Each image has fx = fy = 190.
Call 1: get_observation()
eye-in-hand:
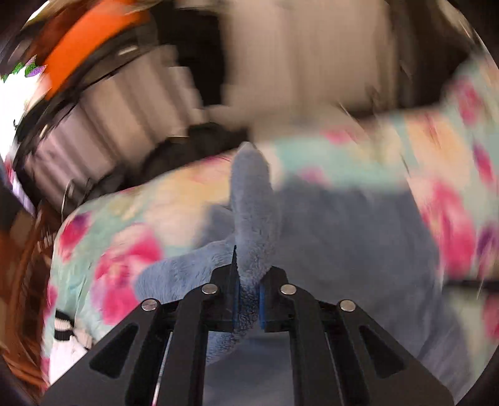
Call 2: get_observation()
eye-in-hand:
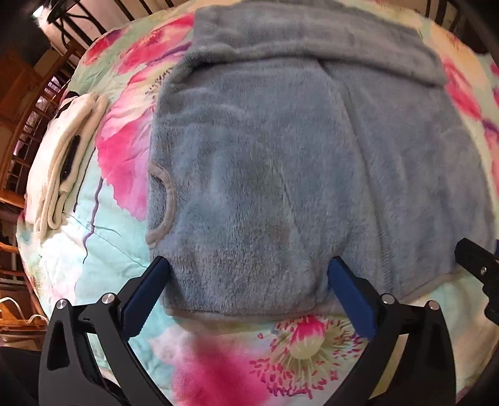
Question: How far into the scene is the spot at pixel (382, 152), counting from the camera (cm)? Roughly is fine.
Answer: ~12 centimeters

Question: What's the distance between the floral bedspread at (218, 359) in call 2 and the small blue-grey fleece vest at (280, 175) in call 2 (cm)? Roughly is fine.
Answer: ~15 centimeters

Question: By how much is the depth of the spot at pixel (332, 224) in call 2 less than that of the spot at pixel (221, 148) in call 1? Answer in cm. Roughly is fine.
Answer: 42 centimeters

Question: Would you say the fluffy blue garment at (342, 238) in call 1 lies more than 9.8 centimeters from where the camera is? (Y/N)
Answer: Y

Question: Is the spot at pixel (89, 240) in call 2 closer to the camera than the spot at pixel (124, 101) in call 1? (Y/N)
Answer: Y

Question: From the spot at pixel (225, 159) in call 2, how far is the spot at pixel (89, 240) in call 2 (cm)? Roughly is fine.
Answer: ~18 centimeters

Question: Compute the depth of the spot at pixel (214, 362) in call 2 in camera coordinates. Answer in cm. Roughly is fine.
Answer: ~11 centimeters

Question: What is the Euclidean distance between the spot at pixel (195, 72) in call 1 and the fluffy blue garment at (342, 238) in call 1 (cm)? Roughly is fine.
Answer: ~47 centimeters

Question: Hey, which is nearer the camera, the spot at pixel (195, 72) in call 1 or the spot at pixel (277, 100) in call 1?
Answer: the spot at pixel (195, 72) in call 1

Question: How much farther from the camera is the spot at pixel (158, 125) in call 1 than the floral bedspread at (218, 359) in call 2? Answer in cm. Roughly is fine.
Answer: 59 centimeters

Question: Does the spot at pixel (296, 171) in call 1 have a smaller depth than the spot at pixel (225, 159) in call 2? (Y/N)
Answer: N

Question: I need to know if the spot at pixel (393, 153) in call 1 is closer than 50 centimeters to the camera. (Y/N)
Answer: Y

